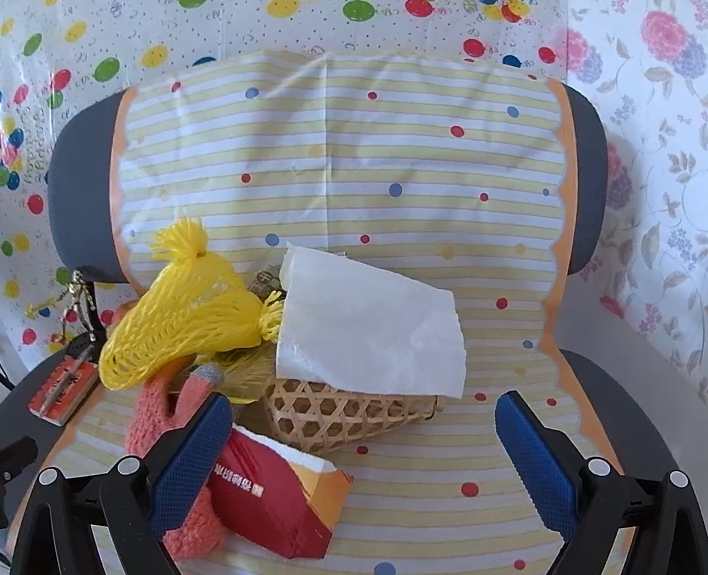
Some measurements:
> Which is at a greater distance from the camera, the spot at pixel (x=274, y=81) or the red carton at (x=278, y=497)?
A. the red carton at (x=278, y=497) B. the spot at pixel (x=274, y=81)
B. the spot at pixel (x=274, y=81)
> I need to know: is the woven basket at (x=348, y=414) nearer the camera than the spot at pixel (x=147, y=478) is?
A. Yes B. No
B. No
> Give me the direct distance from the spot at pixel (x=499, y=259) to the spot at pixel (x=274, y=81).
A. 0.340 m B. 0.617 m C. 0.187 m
A. 0.340 m
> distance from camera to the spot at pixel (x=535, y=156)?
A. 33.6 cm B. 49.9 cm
A. 33.6 cm
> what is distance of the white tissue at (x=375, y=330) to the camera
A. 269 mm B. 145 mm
A. 269 mm
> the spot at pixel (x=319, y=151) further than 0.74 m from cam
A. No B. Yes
A. No
